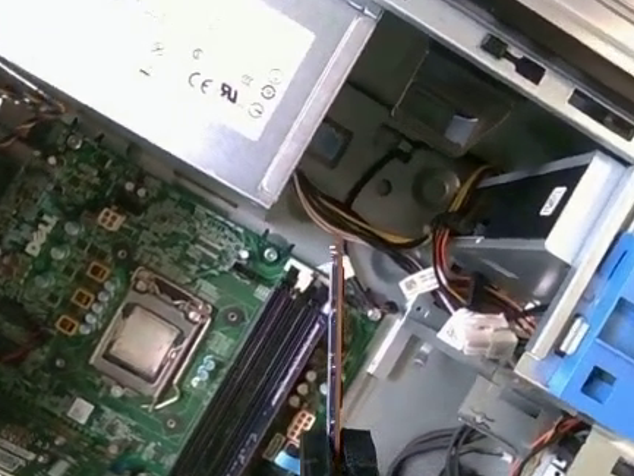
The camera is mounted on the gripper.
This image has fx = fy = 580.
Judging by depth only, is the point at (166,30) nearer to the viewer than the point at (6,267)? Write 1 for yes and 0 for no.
1

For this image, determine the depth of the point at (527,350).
about 20.9 cm

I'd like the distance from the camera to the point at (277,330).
about 33.9 cm

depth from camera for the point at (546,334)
about 20.7 cm

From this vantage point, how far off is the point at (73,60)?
about 19.7 cm

